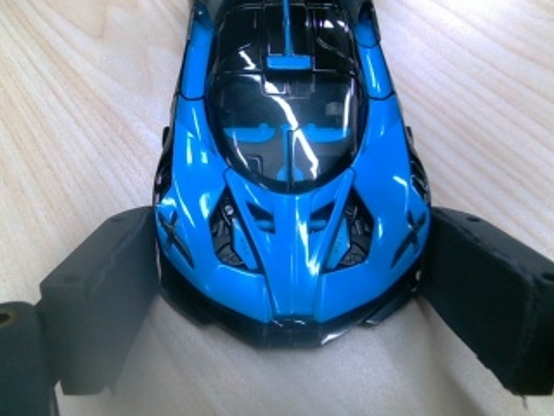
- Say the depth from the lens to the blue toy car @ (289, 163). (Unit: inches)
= 3.2
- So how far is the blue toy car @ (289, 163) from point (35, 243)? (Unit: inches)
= 3.2
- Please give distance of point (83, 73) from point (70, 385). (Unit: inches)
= 4.8
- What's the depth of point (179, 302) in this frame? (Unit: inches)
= 3.3
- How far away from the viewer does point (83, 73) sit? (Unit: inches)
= 5.6
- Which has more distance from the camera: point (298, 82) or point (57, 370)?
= point (298, 82)
